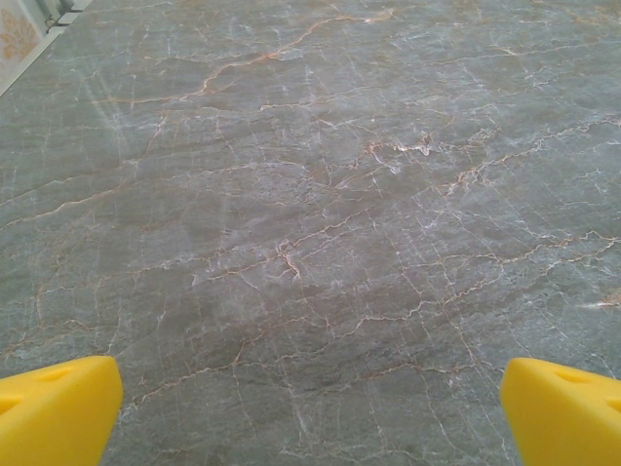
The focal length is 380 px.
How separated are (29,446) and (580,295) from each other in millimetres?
201

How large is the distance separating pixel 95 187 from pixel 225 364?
135 millimetres

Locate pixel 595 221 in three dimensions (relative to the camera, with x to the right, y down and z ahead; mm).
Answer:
(146, -6, 197)

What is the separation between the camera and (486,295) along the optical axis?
17.3 centimetres

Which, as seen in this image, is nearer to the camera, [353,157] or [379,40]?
[353,157]

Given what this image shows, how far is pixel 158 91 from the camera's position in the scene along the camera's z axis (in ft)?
0.902

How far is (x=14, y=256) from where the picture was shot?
0.192m

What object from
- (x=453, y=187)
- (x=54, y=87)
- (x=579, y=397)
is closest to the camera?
(x=579, y=397)

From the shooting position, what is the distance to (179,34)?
0.325 meters

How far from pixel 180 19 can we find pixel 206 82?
0.359 ft

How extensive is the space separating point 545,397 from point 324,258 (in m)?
0.118

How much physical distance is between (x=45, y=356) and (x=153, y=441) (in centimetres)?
6.3

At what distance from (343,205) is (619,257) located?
0.135m

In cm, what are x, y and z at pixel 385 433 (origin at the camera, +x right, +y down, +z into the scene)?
(2.8, 7.4, 14.1)

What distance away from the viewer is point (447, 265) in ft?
0.602

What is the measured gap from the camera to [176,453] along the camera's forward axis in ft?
0.454

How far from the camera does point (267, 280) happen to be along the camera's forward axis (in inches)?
7.11

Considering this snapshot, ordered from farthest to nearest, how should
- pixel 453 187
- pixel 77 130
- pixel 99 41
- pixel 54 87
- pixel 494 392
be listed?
pixel 99 41
pixel 54 87
pixel 77 130
pixel 453 187
pixel 494 392

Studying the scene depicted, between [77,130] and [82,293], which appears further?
[77,130]

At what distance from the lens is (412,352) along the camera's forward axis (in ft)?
0.521

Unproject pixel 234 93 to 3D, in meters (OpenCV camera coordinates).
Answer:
(-0.054, -0.099, 0.271)

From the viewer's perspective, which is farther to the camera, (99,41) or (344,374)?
(99,41)

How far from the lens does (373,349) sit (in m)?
0.160
